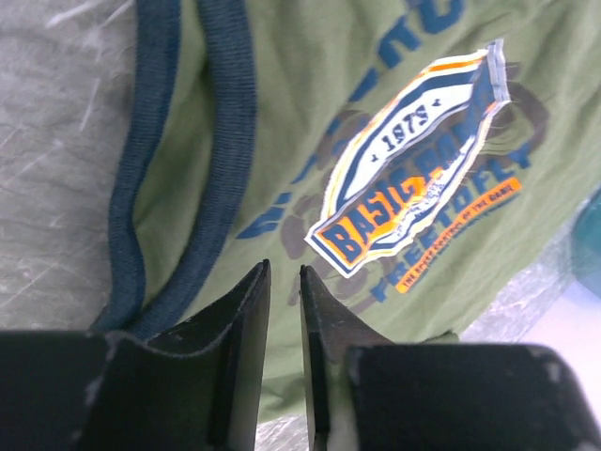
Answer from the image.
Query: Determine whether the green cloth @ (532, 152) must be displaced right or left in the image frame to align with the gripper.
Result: left
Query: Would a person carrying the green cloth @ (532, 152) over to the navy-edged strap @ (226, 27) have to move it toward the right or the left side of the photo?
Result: left
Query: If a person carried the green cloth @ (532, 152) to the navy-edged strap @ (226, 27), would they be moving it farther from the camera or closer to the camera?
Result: closer
